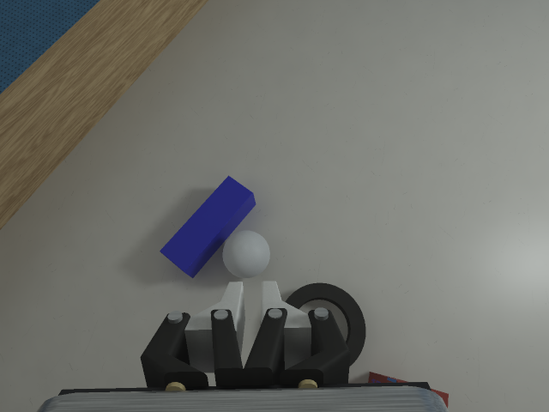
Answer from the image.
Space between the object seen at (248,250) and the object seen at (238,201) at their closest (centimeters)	1.5 cm
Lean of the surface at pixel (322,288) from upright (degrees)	90 deg
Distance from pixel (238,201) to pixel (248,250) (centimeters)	8.4 cm
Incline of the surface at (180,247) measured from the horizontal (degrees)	0 deg
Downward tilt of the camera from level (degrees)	67 deg
